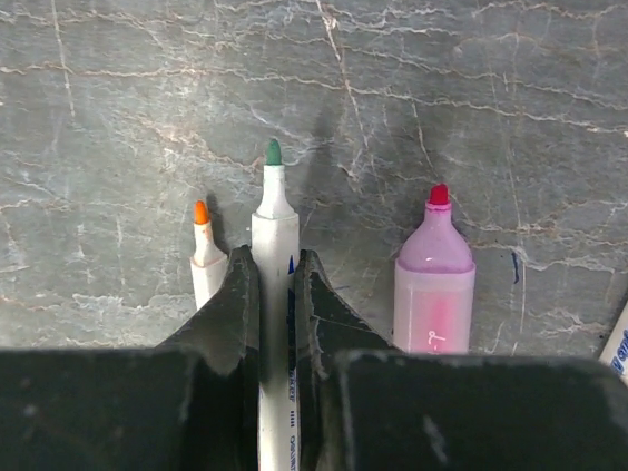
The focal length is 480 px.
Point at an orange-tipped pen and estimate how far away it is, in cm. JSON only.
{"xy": [202, 217], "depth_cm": 15.6}
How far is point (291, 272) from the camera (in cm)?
13.2
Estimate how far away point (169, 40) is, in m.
0.144
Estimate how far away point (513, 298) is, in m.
0.155
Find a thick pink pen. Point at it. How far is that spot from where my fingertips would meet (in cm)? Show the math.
Where the fingertips would meet: at (281, 259), depth ≈ 15.0 cm
Thick pink pen: at (435, 270), depth ≈ 14.1 cm
Ahead = object depth − fingertip depth = 14.1 − 15.0 = -0.9 cm
Right of the fingertips ≈ 4.5 cm
Down from the fingertips ≈ 0.2 cm
Total distance = √(ahead² + right² + down²) = √((-0.9)² + 4.5² + 0.2²) = 4.6 cm
